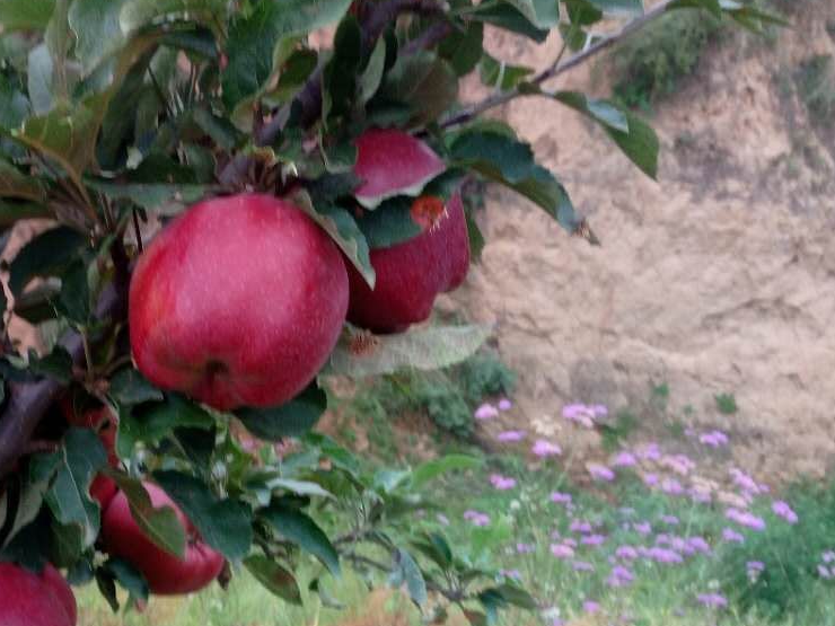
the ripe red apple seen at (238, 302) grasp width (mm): 77
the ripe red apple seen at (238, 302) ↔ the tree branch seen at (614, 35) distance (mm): 228
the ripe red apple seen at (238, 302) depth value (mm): 506
